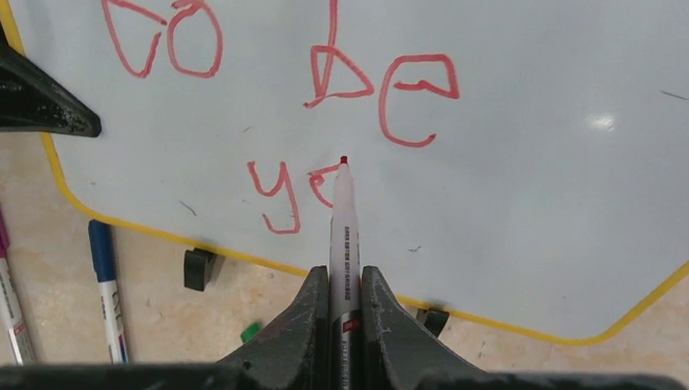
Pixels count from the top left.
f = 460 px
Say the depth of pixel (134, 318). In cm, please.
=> Around 30.2 centimetres
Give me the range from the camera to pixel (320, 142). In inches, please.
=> Around 8.5 inches
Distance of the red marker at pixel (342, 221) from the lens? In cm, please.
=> Around 15.9 centimetres
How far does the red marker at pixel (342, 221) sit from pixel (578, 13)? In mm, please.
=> Around 112 millimetres
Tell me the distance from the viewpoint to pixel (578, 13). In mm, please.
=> Around 160 millimetres
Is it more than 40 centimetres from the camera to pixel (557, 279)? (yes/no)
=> No
